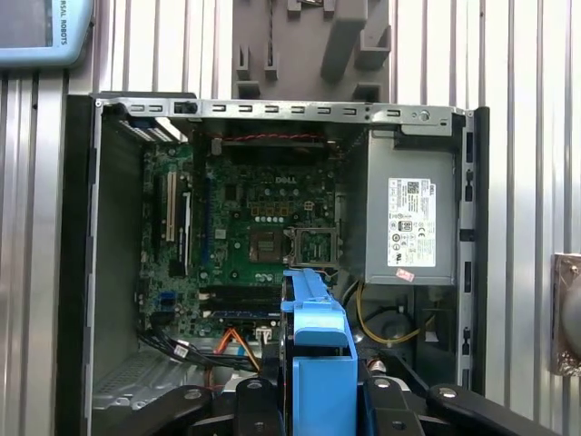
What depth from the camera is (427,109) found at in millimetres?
306

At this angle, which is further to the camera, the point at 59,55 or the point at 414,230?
the point at 59,55

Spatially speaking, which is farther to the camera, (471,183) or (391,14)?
(391,14)

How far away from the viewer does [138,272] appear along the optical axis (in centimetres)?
44.7

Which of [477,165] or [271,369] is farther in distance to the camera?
[477,165]

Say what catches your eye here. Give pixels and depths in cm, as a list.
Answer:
- blue rail [317, 345]: 12.1 cm
- power supply [410, 219]: 31.6 cm

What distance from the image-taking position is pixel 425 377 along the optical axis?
0.41m

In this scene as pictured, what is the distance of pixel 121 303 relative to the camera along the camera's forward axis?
1.288 ft

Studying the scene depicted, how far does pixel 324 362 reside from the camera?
0.12 meters

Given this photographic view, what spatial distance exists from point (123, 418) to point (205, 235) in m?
0.21

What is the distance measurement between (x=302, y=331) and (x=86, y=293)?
0.824 ft

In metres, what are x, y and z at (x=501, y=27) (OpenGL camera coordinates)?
(0.291, 0.266, -0.487)

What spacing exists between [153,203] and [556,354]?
559 millimetres

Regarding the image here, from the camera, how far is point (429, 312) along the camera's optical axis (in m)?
0.40

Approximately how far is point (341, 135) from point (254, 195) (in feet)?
0.49

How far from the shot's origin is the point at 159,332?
398mm

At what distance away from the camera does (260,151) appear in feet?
1.14

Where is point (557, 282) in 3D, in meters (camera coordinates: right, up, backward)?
(0.357, -0.079, -0.472)
